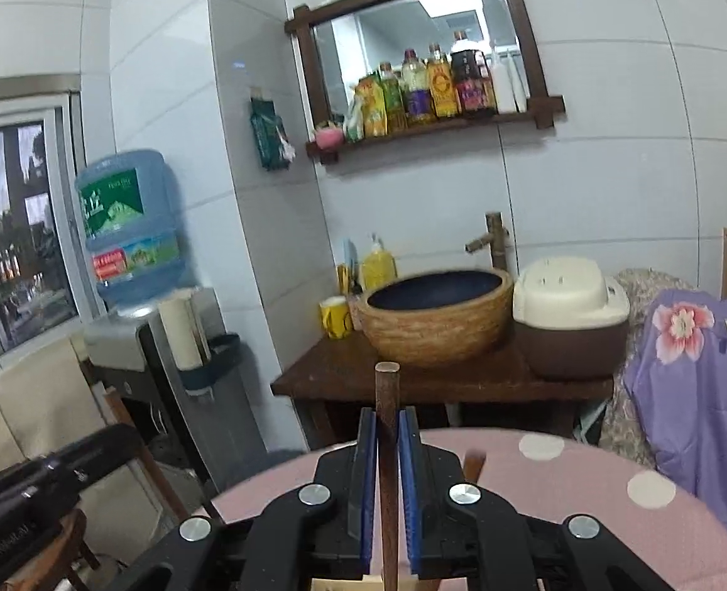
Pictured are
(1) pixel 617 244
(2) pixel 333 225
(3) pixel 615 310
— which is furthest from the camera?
(2) pixel 333 225

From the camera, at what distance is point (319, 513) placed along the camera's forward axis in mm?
74

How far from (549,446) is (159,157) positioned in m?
1.090

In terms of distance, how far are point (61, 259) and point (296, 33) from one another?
103.6cm

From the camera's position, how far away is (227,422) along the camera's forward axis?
1.012 metres

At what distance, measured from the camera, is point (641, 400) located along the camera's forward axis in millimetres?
567

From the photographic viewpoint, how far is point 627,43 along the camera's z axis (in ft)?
2.408

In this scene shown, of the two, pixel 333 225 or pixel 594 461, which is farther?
pixel 333 225

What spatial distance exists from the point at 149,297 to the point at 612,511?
1043 mm

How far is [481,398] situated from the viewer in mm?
728

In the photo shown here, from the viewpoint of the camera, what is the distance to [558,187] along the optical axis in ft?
3.171

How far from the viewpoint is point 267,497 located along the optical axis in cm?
52.9

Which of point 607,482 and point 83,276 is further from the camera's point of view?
point 83,276

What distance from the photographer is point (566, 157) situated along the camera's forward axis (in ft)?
3.053

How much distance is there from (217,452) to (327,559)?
1.050 m

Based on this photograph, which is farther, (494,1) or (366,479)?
(494,1)

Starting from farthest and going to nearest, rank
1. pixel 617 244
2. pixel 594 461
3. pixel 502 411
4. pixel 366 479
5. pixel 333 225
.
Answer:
pixel 333 225
pixel 617 244
pixel 502 411
pixel 594 461
pixel 366 479

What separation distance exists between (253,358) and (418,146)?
30.55 inches

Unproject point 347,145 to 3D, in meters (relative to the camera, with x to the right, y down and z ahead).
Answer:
(-0.050, -0.443, 1.083)

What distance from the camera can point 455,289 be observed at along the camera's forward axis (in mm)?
1031

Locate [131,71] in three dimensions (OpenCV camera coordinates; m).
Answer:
(-0.749, -0.727, 0.918)

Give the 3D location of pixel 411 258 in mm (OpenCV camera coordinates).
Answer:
(149, -116, 1202)

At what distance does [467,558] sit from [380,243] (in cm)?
116.2
